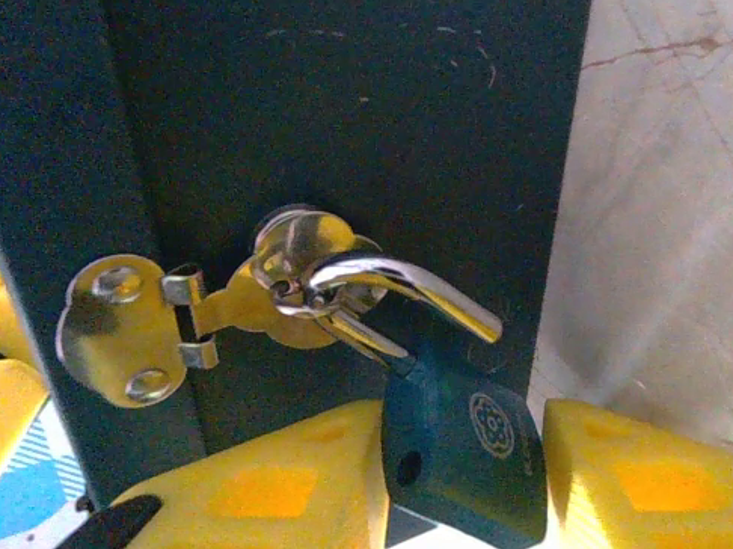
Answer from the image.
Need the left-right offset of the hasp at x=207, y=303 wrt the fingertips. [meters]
0.032 meters to the left.
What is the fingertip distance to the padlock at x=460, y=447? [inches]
0.6 inches.
